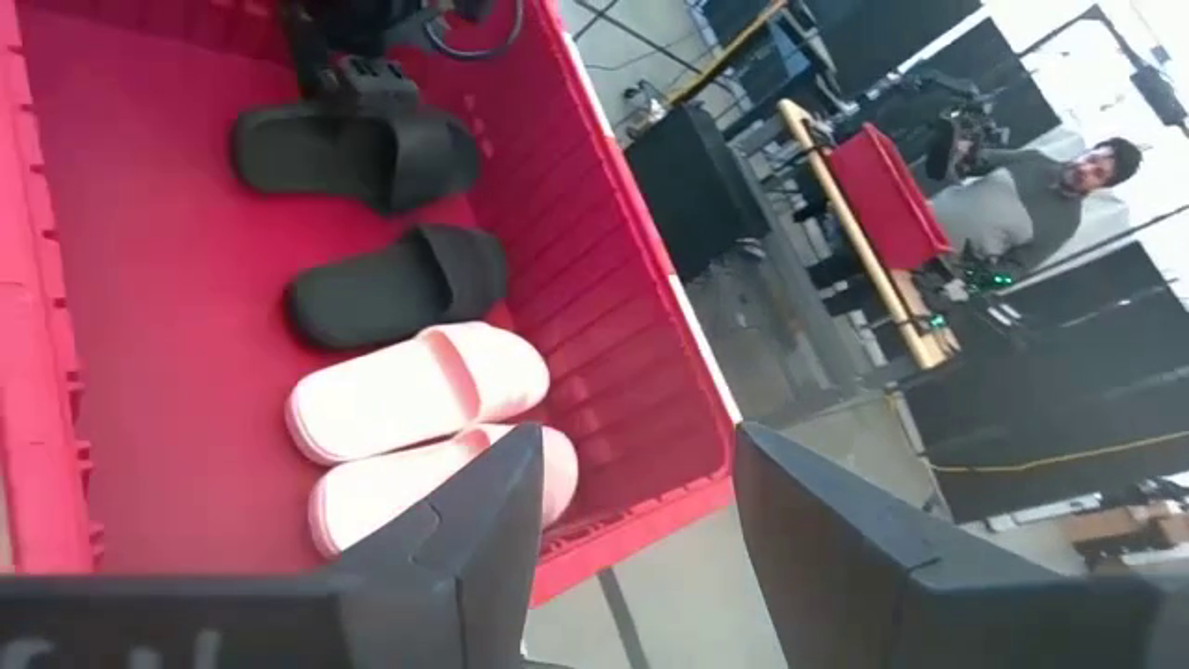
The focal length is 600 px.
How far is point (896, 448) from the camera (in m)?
3.56
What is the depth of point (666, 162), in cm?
226.0
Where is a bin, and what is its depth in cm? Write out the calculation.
Position in the image: (894, 212)
Edges: (852, 138), (922, 265)
Apparent size = √((922 - 852)² + (265 - 138)²) = 145 px
Actual size ≈ 50.3 cm
Distance = focal length × actual size / apparent size = 600 × 50.3 / 145 = 208.1 cm
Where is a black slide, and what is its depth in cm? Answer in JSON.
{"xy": [365, 300], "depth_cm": 51.2}
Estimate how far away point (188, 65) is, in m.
0.52
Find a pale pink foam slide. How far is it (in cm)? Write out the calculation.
Position in the image: (456, 380)
Edges: (287, 423), (537, 354)
Apparent size = √((537 - 287)² + (423 - 354)²) = 259 px
Actual size ≈ 21.8 cm
Distance = focal length × actual size / apparent size = 600 × 21.8 / 259 = 50.5 cm
